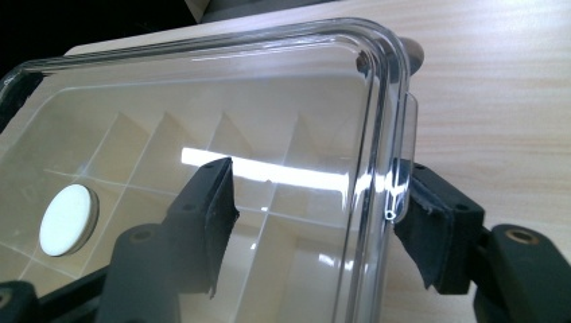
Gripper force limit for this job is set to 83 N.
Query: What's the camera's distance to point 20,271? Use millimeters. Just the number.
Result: 205
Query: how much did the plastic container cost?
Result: Can't tell from a photo.
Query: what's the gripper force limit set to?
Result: 83 N
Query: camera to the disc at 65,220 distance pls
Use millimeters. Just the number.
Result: 211
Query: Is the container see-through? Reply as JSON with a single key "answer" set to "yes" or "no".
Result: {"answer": "yes"}
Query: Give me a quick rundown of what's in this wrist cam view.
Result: A clear plastic container with a grid of compartments sits on a light wood-grain surface, with a round white object at the left. Black gripper fingers reach in from the bottom, one on each side of the container's right edge.
